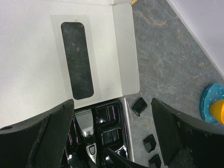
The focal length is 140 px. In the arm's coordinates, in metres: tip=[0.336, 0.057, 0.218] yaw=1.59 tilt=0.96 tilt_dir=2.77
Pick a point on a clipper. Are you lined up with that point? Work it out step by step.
Clipper: pixel (86, 129)
Spot straight below the gripper: (78, 92)
Gap right in the image ≈ 0.020 m
Gap up in the image ≈ -0.085 m
Image right, in the arm's axes = (cos(yaw), sin(yaw)) = (cos(1.59), sin(1.59)) = (-0.019, 1.000)
Image up, in the arm's axes = (-sin(yaw), cos(yaw)) = (-1.000, -0.019)
Move = gap right * image right + gap up * image up = 0.020 * (-0.019, 1.000) + (-0.085) * (-1.000, -0.019) = (0.085, 0.022) m
New position = tip + move = (0.336, 0.057) + (0.085, 0.022) = (0.421, 0.079) m
Distance to move = sqrt(0.085^2 + 0.022^2) = 0.088 m
Lined up (within 0.02 m)? 0.088 >= 0.02, so no
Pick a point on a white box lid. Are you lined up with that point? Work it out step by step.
White box lid: pixel (35, 52)
Spot straight below the gripper: (78, 92)
Gap right in the image ≈ -0.077 m
Gap up in the image ≈ 0.072 m
Image right, in the arm's axes = (cos(yaw), sin(yaw)) = (cos(1.59), sin(1.59)) = (-0.019, 1.000)
Image up, in the arm's axes = (-sin(yaw), cos(yaw)) = (-1.000, -0.019)
Move = gap right * image right + gap up * image up = -0.077 * (-0.019, 1.000) + 0.072 * (-1.000, -0.019) = (-0.071, -0.078) m
New position = tip + move = (0.336, 0.057) + (-0.071, -0.078) = (0.265, -0.021) m
Distance to move = sqrt((-0.071)^2 + (-0.078)^2) = 0.105 m
Lined up (within 0.02 m)? 0.105 >= 0.02, so no
